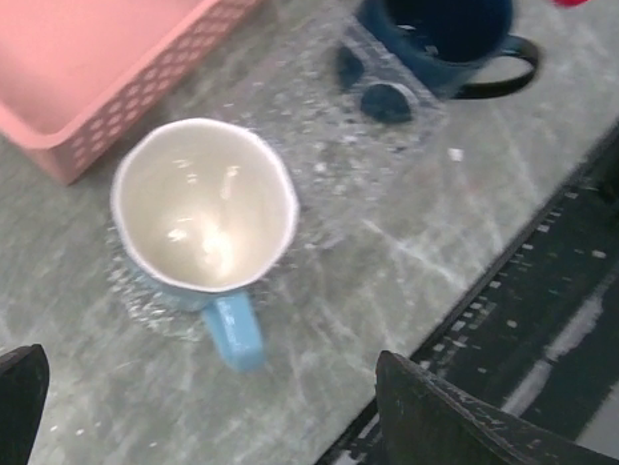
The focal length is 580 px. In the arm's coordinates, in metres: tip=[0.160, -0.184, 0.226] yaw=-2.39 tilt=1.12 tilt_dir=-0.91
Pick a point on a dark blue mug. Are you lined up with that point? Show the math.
Dark blue mug: at (439, 15)
Going straight down, the gripper lands at: (159, 400)
Offset right in the picture ≈ 0.178 m
Offset up in the picture ≈ 0.261 m
Picture right, in the arm's axes = (cos(yaw), sin(yaw)) = (cos(-2.39), sin(-2.39)) = (-0.731, -0.683)
Picture up, in the arm's axes = (-sin(yaw), cos(yaw)) = (0.683, -0.731)
Move = offset right * picture right + offset up * picture up = 0.178 * (-0.731, -0.683) + 0.261 * (0.683, -0.731) = (0.048, -0.312) m
Target = tip + move = (0.160, -0.184) + (0.048, -0.312) = (0.208, -0.496) m
Length of the move = sqrt(0.048^2 + (-0.312)^2) = 0.316 m
Lined up (within 0.02 m)? 0.316 >= 0.02, so no
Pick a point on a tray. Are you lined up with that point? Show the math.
Tray: at (59, 48)
Going straight down, the gripper lands at: (159, 400)
Offset right in the picture ≈ -0.077 m
Offset up in the picture ≈ 0.228 m
Picture right, in the arm's axes = (cos(yaw), sin(yaw)) = (cos(-2.39), sin(-2.39)) = (-0.731, -0.683)
Picture up, in the arm's axes = (-sin(yaw), cos(yaw)) = (0.683, -0.731)
Move = offset right * picture right + offset up * picture up = -0.077 * (-0.731, -0.683) + 0.228 * (0.683, -0.731) = (0.212, -0.114) m
Target = tip + move = (0.160, -0.184) + (0.212, -0.114) = (0.372, -0.298) m
Length of the move = sqrt(0.212^2 + (-0.114)^2) = 0.241 m
Lined up (within 0.02 m)? 0.241 >= 0.02, so no
